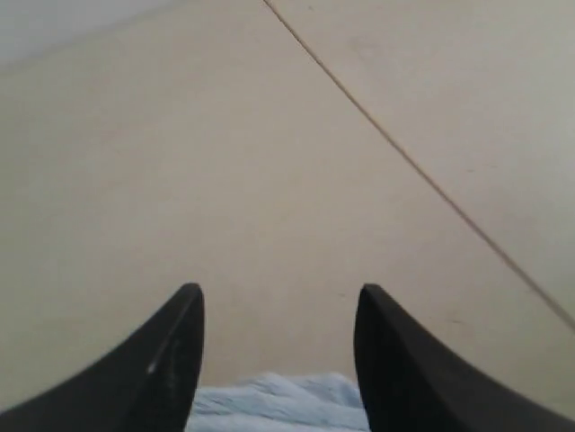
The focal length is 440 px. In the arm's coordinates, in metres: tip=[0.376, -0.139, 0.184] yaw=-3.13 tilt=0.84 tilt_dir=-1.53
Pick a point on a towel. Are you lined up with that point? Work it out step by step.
Towel: at (270, 402)
Spot straight below the gripper: (286, 384)
Error right in the image ≈ -0.010 m
Error up in the image ≈ -0.012 m
Image right, in the arm's axes = (cos(yaw), sin(yaw)) = (cos(-3.13), sin(-3.13)) = (-1.000, -0.012)
Image up, in the arm's axes = (-sin(yaw), cos(yaw)) = (0.012, -1.000)
Move = error right * image right + error up * image up = -0.010 * (-1.000, -0.012) + (-0.012) * (0.012, -1.000) = (0.010, 0.012) m
New position = tip + move = (0.376, -0.139) + (0.010, 0.012) = (0.386, -0.127) m
Length of the move = sqrt(0.010^2 + 0.012^2) = 0.016 m
Lined up (within 0.02 m)? 0.016 < 0.02, so yes
